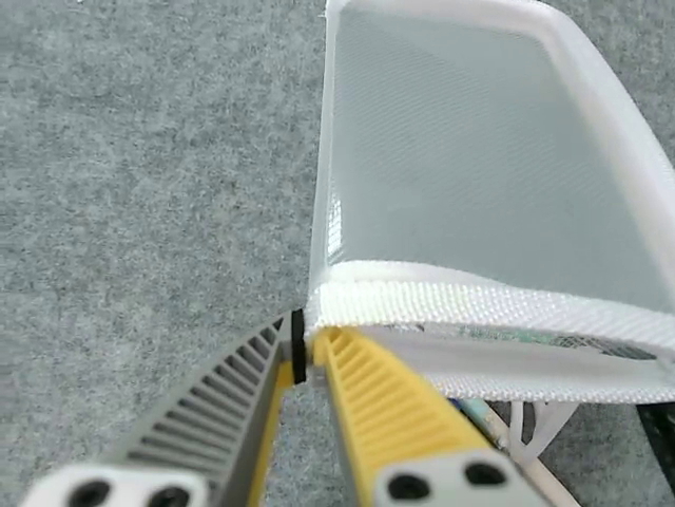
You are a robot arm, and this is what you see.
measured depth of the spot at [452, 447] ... 6.8 cm.
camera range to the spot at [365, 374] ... 8.7 cm.
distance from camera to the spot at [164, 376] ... 23.0 cm.
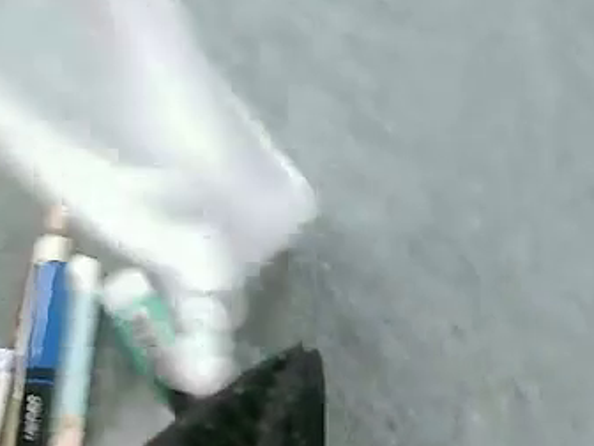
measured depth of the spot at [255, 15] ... 38.4 cm.
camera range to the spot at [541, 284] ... 38.3 cm.
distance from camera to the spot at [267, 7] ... 38.7 cm.
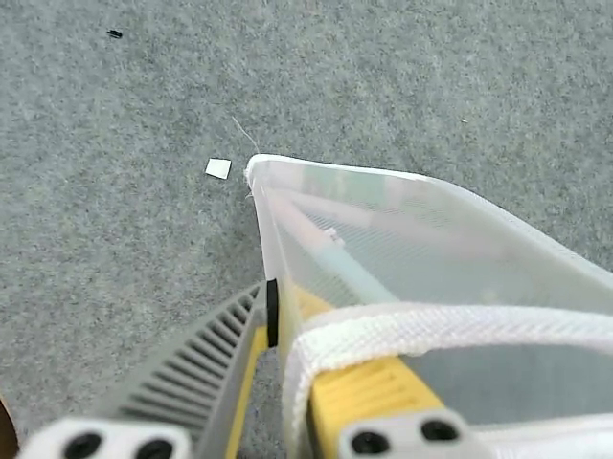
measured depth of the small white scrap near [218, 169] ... 28.4 cm.
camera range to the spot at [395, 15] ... 31.2 cm.
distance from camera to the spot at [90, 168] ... 27.1 cm.
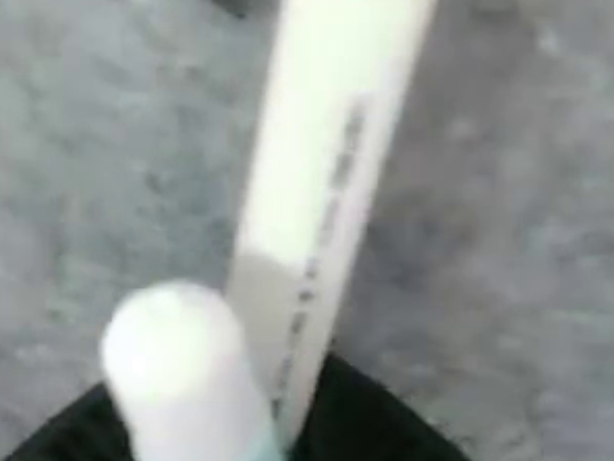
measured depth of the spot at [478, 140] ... 9.2 cm.
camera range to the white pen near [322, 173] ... 8.3 cm.
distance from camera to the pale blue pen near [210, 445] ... 8.9 cm.
